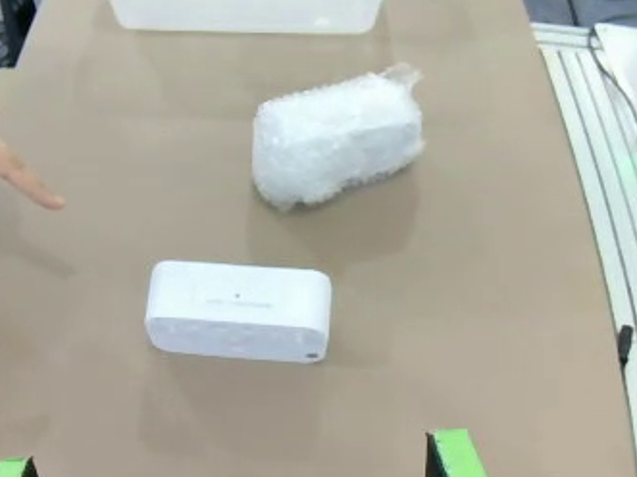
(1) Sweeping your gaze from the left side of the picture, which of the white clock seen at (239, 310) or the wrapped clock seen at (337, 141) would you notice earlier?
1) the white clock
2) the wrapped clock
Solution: 1)
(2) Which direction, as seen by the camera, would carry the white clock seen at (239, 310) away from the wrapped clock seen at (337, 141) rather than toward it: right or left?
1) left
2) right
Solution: 1)
